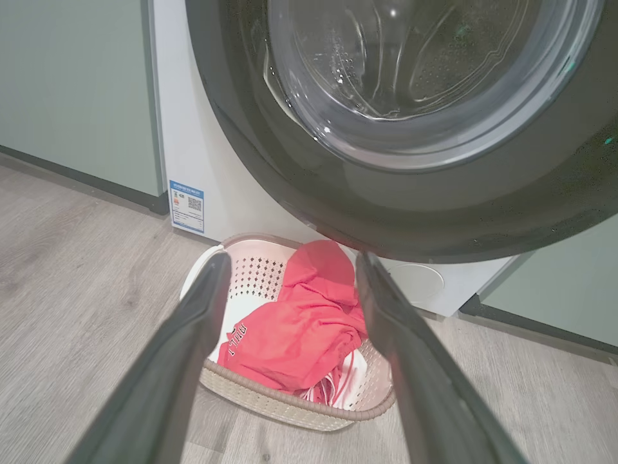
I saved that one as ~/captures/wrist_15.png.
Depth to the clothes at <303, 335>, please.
17.8 inches
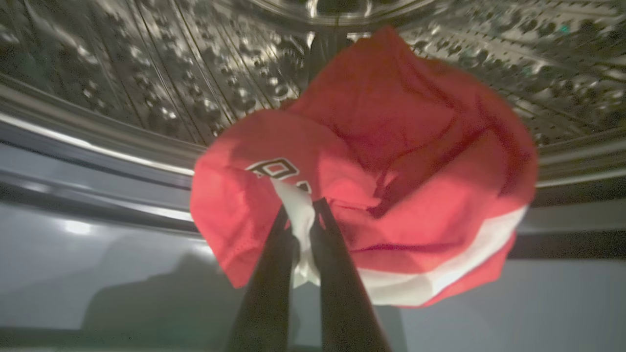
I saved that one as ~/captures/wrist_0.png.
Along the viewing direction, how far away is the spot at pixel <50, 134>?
4.5 inches
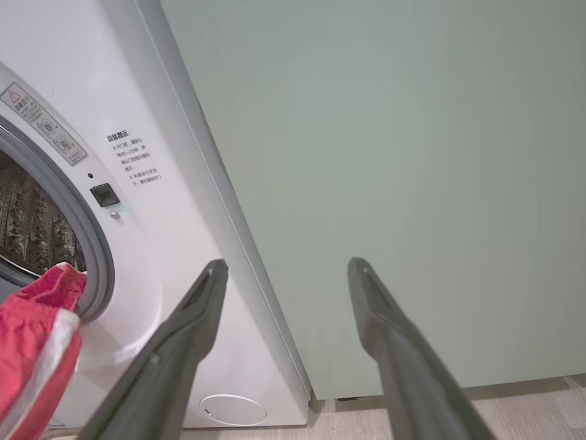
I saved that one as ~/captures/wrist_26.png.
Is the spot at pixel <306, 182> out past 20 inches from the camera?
No
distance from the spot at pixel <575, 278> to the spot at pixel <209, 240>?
16.0 inches
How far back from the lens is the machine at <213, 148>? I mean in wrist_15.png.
20.6 inches
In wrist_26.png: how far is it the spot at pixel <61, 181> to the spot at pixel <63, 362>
8.4 inches
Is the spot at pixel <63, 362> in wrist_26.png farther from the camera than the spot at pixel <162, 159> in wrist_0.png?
Yes
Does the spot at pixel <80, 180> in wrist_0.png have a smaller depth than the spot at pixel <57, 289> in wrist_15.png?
Yes
